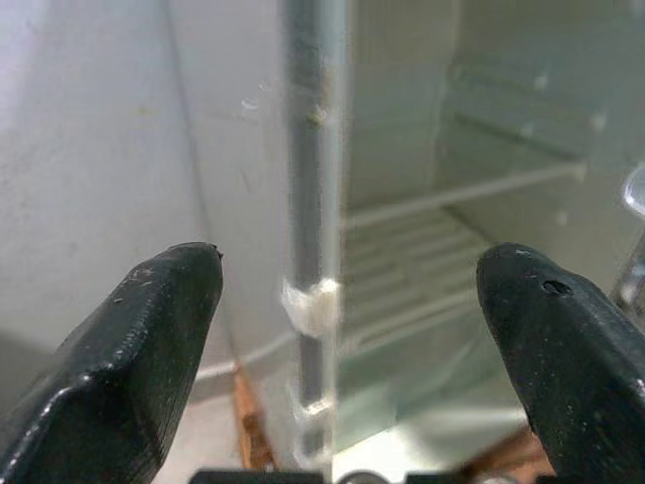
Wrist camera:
Which one is closer to the lens, pixel column 141, row 111 or pixel column 549, row 432, in this image? Use a full sentence. Answer: From the camera's viewpoint, the closer of pixel column 141, row 111 and pixel column 549, row 432 is pixel column 549, row 432.
Depth to pixel column 317, row 85, please. Give it in m. Use a full sentence. Answer: Pixel column 317, row 85 sits 0.18 meters from the camera.
Please report the distance between the lens and pixel column 279, row 82. Give it in m. Use a full sentence. Answer: Pixel column 279, row 82 is at a depth of 0.18 meters.
How far is pixel column 141, row 111 from pixel column 279, row 82? Give it in m. Use a full sentence. Answer: The real-world distance between pixel column 141, row 111 and pixel column 279, row 82 is approximately 0.47 meters.
